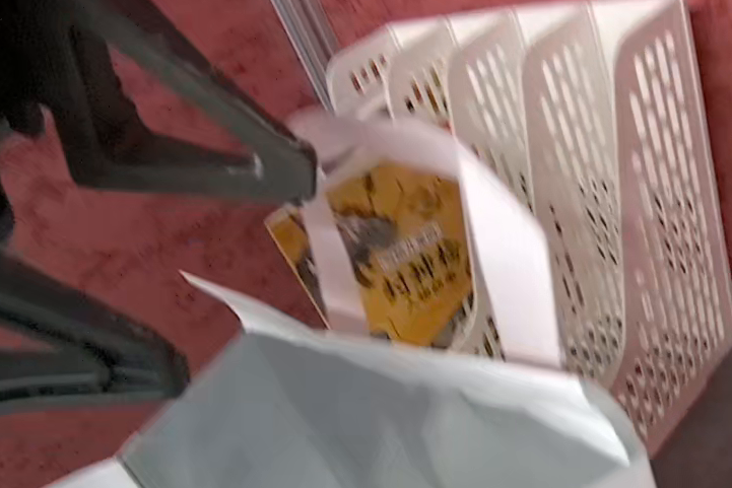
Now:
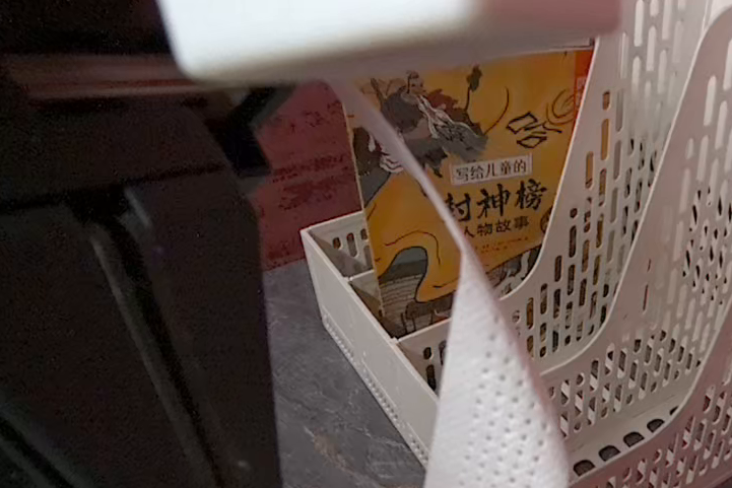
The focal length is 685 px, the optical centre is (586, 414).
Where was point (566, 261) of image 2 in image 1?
hidden
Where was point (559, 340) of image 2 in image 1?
hidden
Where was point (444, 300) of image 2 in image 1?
hidden
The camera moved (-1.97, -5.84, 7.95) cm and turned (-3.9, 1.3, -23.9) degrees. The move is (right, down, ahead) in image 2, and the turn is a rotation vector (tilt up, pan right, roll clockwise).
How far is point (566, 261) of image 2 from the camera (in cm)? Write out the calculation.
Match in image 1: hidden, so can't triangulate
Depth: about 50.5 cm
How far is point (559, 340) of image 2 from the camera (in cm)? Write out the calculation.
Match in image 1: hidden, so can't triangulate
Depth: about 55.5 cm
